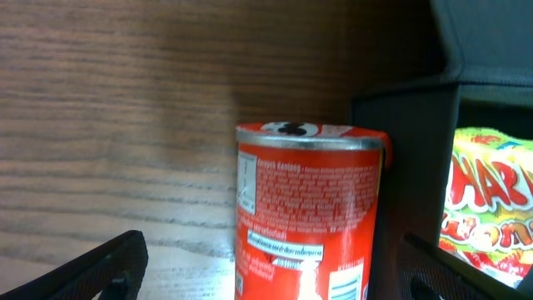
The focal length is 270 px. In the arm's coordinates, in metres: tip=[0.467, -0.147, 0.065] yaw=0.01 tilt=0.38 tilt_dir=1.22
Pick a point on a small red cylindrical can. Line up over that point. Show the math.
Small red cylindrical can: at (310, 167)
Where the gripper would land: (261, 233)
Gap right in the image ≈ 0.016 m
Gap up in the image ≈ 0.028 m
Image right, in the arm's axes = (cos(yaw), sin(yaw)) = (cos(0.01), sin(0.01)) = (1.000, 0.010)
Image up, in the arm's axes = (-sin(yaw), cos(yaw)) = (-0.010, 1.000)
Move = gap right · image right + gap up · image up = 0.016 · (1.000, 0.010) + 0.028 · (-0.010, 1.000) = (0.016, 0.028) m
Target = tip + move = (0.467, -0.147) + (0.016, 0.028) = (0.483, -0.119) m
Length of the move = √(0.016² + 0.028²) = 0.032 m
Lined up to begin with (within 0.02 m)? 0.032 ≥ 0.02, so no
